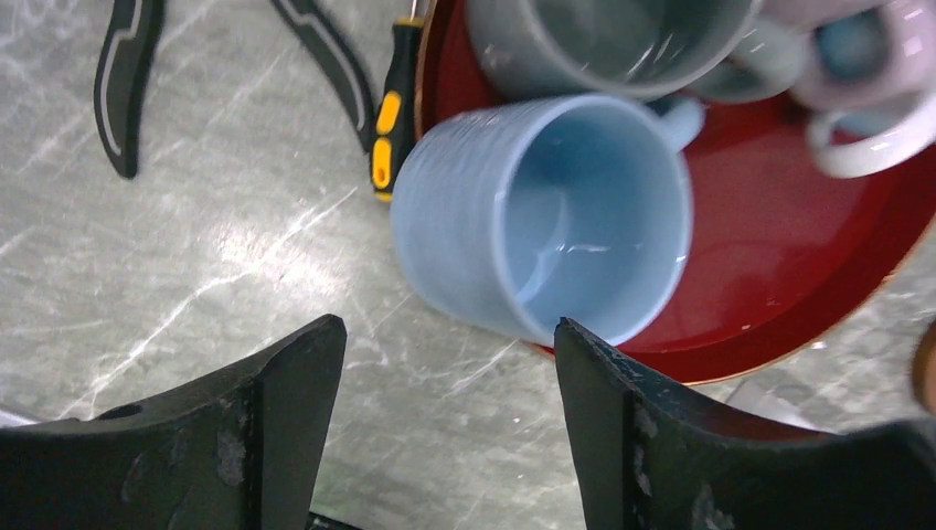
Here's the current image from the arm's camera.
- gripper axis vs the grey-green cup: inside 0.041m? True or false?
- False
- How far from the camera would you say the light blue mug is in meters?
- About 0.249m.
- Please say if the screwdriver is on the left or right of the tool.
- My answer: left.
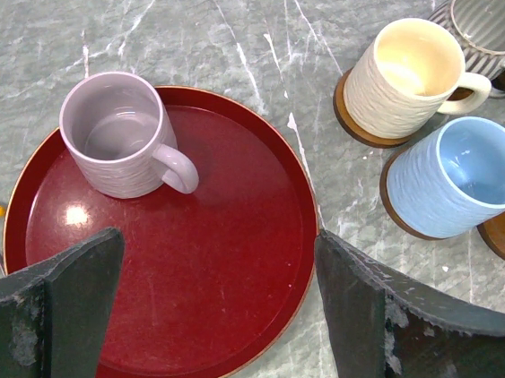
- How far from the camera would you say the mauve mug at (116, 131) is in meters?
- About 0.421m.
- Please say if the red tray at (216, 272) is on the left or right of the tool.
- My answer: left.
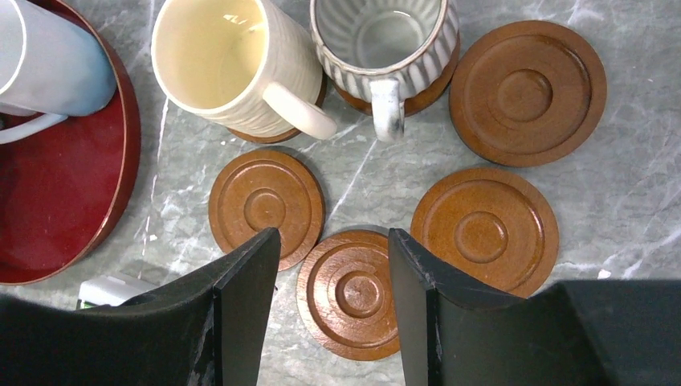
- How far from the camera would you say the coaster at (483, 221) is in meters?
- About 0.272m.
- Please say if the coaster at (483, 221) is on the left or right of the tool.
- My answer: right.
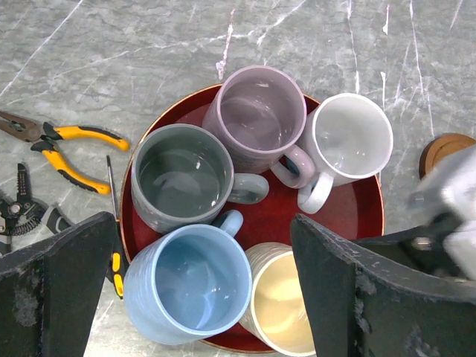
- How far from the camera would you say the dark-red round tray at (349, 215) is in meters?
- About 0.396m.
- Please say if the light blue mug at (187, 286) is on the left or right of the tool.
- My answer: left.
